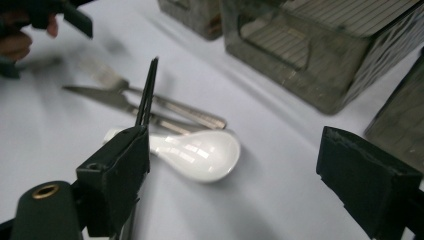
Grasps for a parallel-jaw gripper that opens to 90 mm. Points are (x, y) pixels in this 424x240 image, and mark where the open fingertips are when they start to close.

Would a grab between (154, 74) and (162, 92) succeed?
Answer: No

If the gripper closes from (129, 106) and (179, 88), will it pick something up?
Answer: Yes

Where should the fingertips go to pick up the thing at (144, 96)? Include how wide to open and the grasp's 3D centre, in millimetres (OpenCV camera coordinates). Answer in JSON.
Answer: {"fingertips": [[132, 102], [176, 96]], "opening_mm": 47, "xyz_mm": [-59, -21, 225]}

